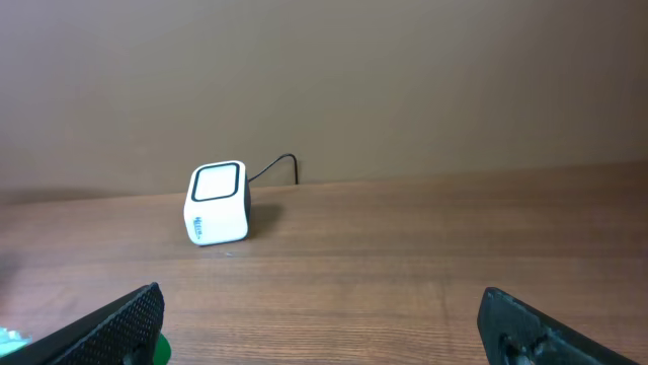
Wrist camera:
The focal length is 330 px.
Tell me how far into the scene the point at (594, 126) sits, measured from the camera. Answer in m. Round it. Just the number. 0.54
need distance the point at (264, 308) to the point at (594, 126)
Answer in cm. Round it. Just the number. 59
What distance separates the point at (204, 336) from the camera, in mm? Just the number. 332
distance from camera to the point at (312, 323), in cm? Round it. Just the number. 33
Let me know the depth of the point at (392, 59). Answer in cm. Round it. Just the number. 53
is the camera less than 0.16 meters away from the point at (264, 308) No
